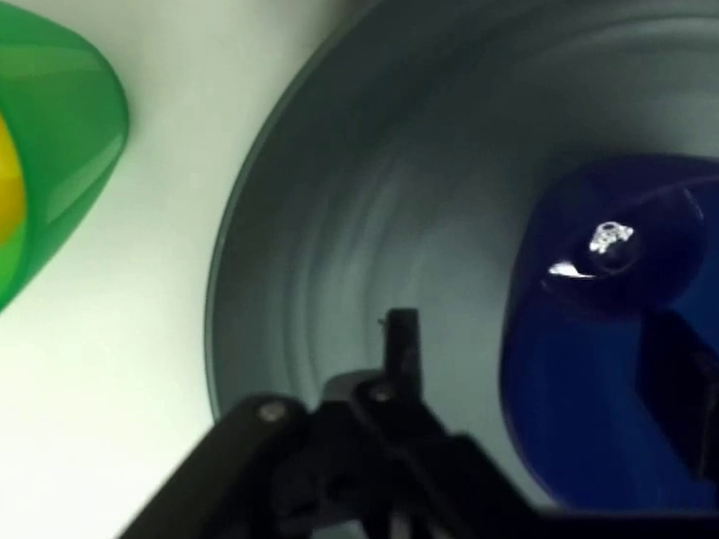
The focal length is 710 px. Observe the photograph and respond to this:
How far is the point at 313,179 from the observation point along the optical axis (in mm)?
193

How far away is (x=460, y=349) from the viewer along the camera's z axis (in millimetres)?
225

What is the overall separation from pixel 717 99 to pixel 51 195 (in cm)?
16.7

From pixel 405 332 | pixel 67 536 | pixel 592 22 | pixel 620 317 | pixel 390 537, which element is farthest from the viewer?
pixel 67 536

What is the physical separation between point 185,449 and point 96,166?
0.118 metres

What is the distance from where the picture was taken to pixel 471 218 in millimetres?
208

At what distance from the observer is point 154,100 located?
20.8 centimetres

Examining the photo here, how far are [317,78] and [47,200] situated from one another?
6.5cm

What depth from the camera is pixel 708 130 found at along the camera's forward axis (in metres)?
0.192

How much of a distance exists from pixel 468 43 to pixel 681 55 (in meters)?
0.057

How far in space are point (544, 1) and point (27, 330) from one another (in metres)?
0.190

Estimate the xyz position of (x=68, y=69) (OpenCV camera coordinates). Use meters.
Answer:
(-0.067, -0.046, 0.168)

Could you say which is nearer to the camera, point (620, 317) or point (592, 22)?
point (592, 22)

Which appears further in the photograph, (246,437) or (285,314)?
(285,314)

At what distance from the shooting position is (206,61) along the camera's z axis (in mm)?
202

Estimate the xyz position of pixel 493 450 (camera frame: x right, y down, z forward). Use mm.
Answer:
(45, 61, 238)

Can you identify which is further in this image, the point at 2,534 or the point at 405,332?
the point at 2,534

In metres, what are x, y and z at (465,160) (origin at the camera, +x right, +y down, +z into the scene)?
(0.030, -0.031, 0.201)

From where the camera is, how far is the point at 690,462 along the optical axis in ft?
0.445

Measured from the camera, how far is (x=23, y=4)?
0.201m

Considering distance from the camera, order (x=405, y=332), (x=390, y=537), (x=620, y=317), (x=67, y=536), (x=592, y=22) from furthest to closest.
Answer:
(x=67, y=536) → (x=620, y=317) → (x=592, y=22) → (x=405, y=332) → (x=390, y=537)

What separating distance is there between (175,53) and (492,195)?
98mm

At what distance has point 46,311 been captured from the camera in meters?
0.237
